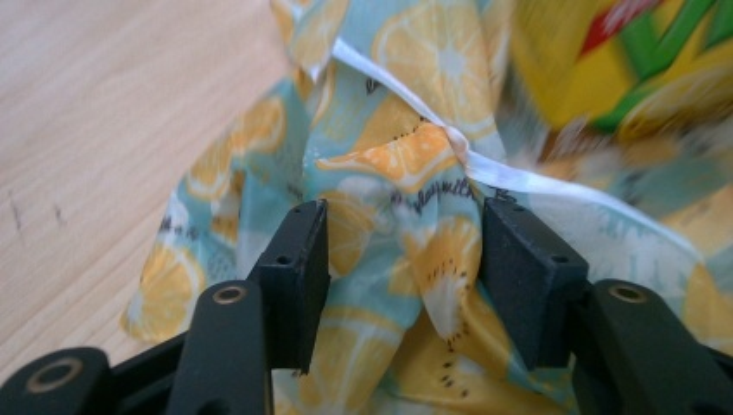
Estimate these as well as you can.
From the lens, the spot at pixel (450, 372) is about 10 centimetres away.
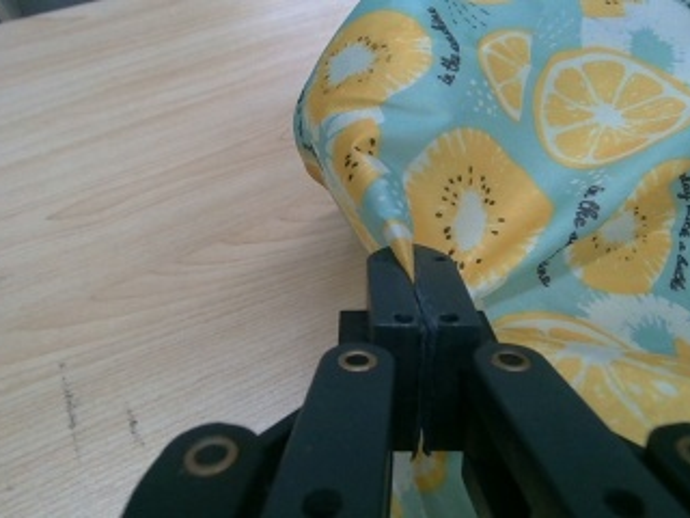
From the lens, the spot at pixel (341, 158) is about 13 centimetres away.
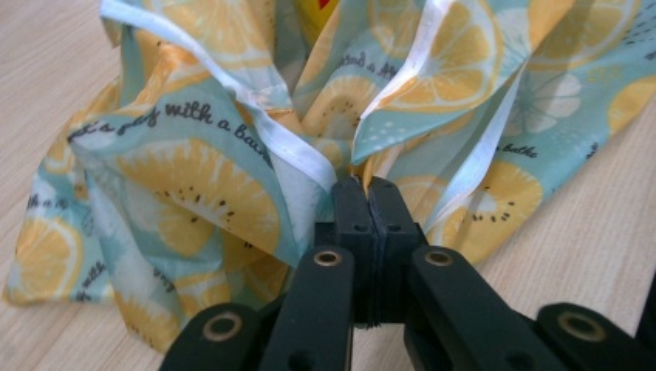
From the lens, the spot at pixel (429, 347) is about 7 centimetres away.
